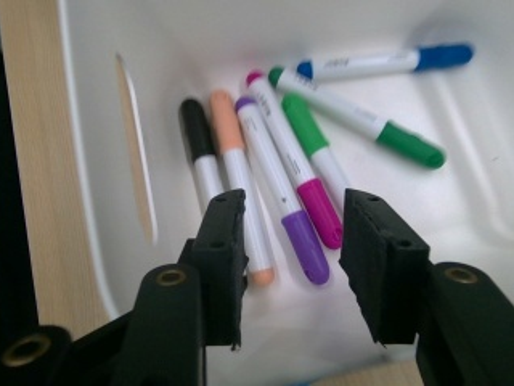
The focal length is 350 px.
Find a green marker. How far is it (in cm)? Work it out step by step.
Position in the image: (375, 126)
Endpoints: (271, 74), (442, 161)
Size in pixels = √((442 - 271)² + (161 - 74)²) = 192 px
True size ≈ 13.4 cm
Depth = focal length · true size / size in pixels = 350 · 13.4 / 192 = 24.4 cm
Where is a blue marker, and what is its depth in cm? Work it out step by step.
Position in the image: (436, 57)
Endpoints: (299, 73), (473, 52)
Size in pixels = √((473 - 299)² + (73 - 52)²) = 175 px
True size ≈ 12.9 cm
Depth = focal length · true size / size in pixels = 350 · 12.9 / 175 = 25.8 cm
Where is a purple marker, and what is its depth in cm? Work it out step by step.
Position in the image: (296, 224)
Endpoints: (240, 98), (323, 283)
Size in pixels = √((323 - 240)² + (283 - 98)²) = 203 px
True size ≈ 13.4 cm
Depth = focal length · true size / size in pixels = 350 · 13.4 / 203 = 23.1 cm
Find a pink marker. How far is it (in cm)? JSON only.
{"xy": [309, 185], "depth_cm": 22.5}
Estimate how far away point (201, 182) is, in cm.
22.6
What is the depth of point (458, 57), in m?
0.254
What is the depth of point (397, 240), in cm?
7.3
